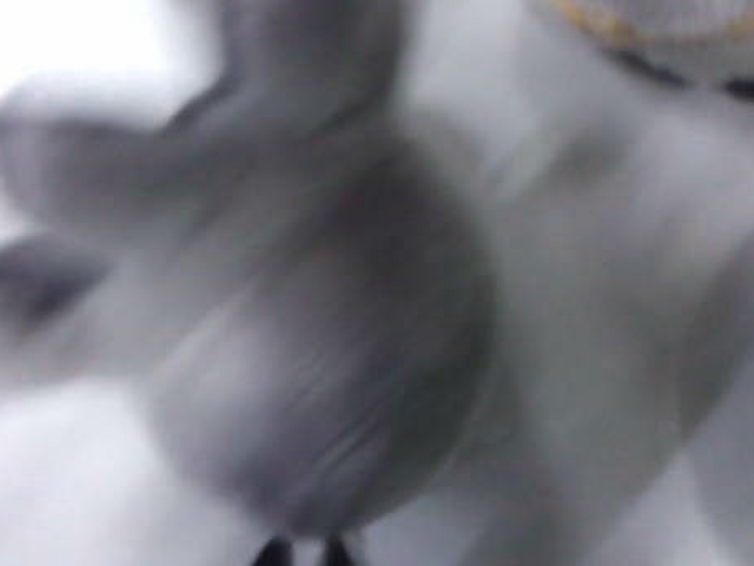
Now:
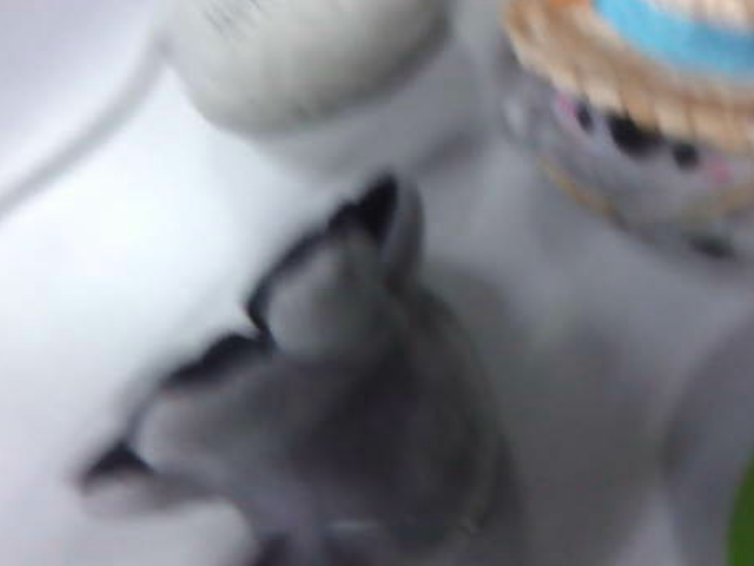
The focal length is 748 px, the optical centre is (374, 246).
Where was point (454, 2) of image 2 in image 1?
out of view
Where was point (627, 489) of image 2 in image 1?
[631, 414]
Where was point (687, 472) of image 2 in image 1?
[711, 392]
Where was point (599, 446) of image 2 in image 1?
[596, 359]
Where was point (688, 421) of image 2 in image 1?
[716, 325]
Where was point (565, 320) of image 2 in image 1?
[554, 196]
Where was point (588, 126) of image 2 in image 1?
out of view
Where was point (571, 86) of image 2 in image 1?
out of view
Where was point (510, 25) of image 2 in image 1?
out of view
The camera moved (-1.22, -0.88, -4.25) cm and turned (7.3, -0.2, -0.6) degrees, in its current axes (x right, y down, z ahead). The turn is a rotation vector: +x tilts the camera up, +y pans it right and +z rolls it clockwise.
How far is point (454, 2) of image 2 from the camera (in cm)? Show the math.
Same point in image 1: out of view, so can't triangulate
Estimated depth ≈ 19.8 cm
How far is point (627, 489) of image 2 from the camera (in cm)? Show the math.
Same point in image 1: (631, 414)
Lens distortion: small
Corrected for the turn = (631, 414) rotated by (-7.3, 0.2, 0.6) degrees = (641, 521)
Disparity in y = 521 − 489 = 32 px
Pixels from centre = 521 − 246 = 275 px
Depth = (focal length × move down − pixels from centre × move ahead) / disparity = (748 × (-0.88) − 275 × (-4.25)) / 32 = (-658.24 − (-1168.75)) / 32 = 510.51 / 32 = 16.0 cm
